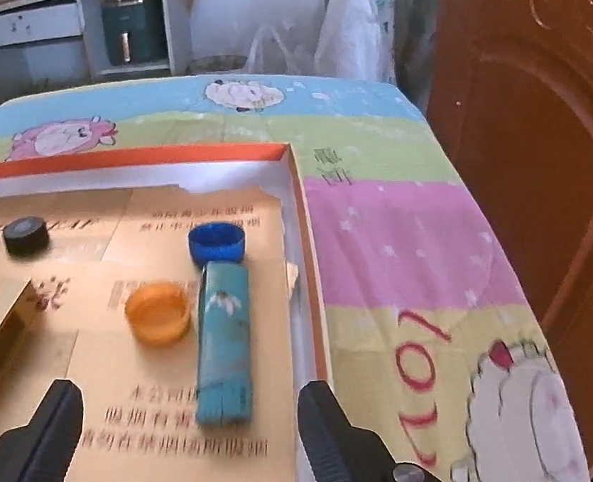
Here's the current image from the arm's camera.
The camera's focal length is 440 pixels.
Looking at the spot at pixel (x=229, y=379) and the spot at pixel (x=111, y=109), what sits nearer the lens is the spot at pixel (x=229, y=379).
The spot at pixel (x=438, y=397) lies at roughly 181 millimeters from the camera.
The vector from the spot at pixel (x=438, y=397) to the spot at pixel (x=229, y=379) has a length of 94 millimeters.
